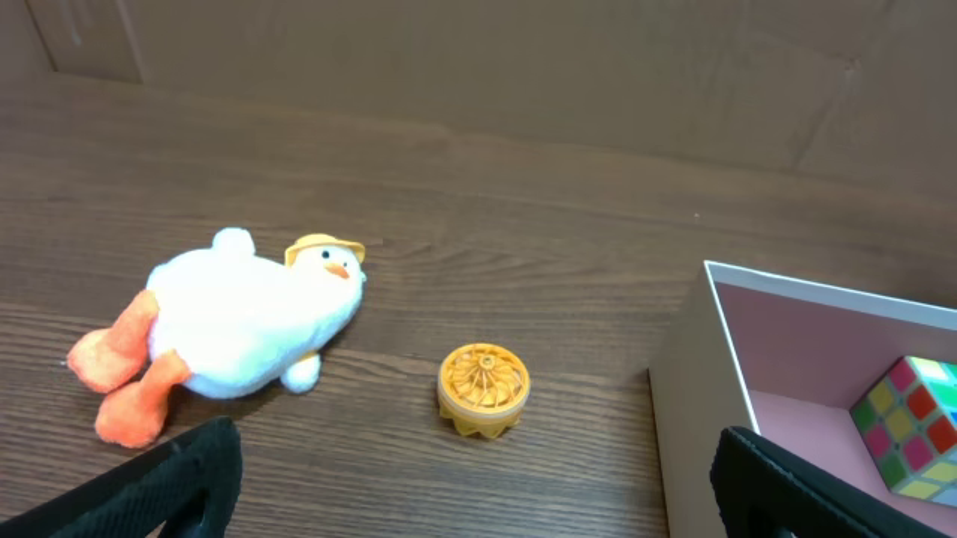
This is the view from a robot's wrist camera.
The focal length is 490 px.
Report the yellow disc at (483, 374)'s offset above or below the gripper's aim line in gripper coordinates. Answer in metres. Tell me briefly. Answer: It's 0.10 m down.
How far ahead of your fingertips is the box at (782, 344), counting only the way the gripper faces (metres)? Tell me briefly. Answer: Close to 0.17 m.
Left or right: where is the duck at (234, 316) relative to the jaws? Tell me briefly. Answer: Left, no doubt.
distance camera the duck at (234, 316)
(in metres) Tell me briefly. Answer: 0.24 m from the camera.
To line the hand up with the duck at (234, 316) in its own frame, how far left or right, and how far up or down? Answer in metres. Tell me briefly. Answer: Go 0.12 m to the left and 0.05 m down.
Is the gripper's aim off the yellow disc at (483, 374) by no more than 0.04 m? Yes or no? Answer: no
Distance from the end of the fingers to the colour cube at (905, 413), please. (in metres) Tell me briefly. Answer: Approximately 0.30 m.
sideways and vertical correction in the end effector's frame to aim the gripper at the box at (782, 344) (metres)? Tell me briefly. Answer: You'd move 0.18 m to the right and 0.10 m down.
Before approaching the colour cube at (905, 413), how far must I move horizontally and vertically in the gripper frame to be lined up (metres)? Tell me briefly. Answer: Go 0.24 m to the right and 0.12 m down.
